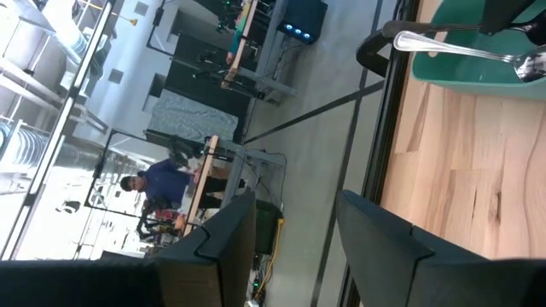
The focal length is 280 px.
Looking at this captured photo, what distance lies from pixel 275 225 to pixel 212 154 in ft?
3.202

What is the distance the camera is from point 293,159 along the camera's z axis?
9.897 feet

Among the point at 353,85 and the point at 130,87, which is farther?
the point at 130,87

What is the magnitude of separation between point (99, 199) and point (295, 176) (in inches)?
93.94

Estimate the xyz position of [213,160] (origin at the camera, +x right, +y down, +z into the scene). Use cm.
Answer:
(-64.4, 4.8, 292.6)

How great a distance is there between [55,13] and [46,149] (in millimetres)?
1501

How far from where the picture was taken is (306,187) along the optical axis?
2.540m

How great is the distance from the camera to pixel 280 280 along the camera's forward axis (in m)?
2.462

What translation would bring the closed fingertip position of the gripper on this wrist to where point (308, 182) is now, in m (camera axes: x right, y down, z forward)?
(0.300, 0.219, 2.442)

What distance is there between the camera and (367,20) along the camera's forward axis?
96.86 inches

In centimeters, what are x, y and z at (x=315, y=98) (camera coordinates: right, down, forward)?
(43.8, -62.4, 299.2)

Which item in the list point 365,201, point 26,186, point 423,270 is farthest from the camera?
point 26,186

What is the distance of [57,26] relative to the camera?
116.21 inches

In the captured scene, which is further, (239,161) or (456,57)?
(239,161)

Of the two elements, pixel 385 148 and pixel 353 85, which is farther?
pixel 353 85

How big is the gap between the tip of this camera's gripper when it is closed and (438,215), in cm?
24.7

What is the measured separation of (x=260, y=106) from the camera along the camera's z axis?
516.4 centimetres

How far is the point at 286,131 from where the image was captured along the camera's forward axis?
3.510m

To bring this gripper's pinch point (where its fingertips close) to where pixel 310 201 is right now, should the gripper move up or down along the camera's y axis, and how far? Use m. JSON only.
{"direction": "down", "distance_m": 0.377}

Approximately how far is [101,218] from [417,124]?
3.798 meters

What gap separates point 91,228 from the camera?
3268mm

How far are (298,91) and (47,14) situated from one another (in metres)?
2.812

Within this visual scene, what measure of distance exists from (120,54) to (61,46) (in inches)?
23.81

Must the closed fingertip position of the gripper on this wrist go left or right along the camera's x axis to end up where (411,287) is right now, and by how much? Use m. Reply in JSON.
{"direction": "right", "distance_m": 0.020}

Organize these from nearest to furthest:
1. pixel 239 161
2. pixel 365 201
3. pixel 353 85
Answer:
pixel 365 201 < pixel 353 85 < pixel 239 161

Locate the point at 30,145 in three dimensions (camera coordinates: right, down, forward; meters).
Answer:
(-2.885, -0.127, 3.225)

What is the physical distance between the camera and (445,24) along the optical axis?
301 millimetres
